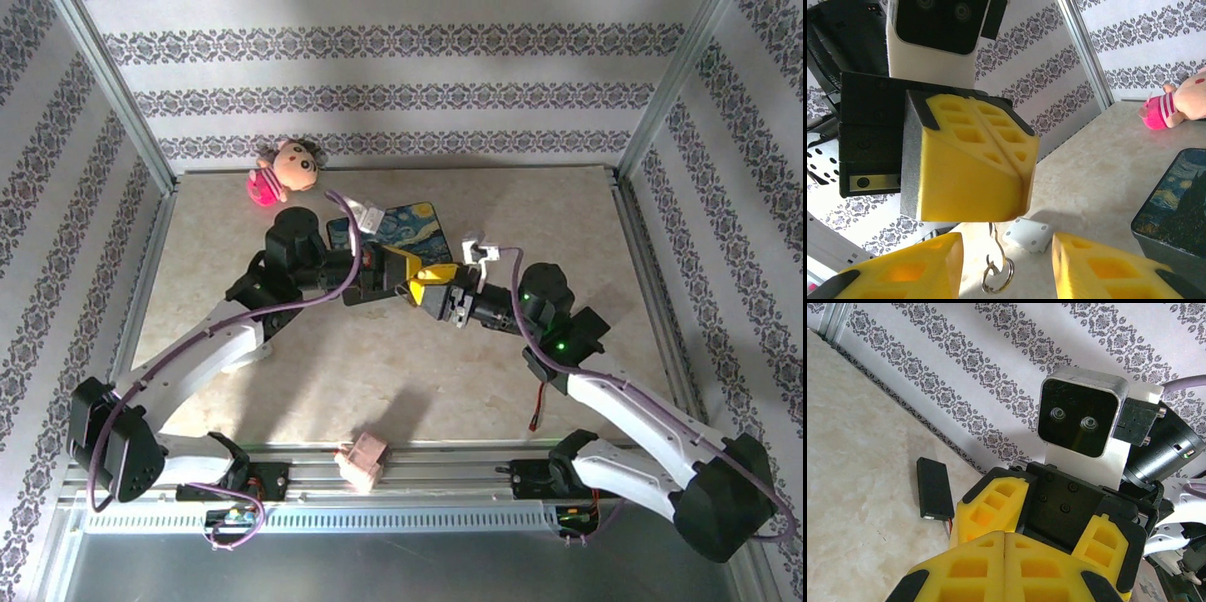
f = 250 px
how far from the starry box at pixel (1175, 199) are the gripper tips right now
32.3 centimeters
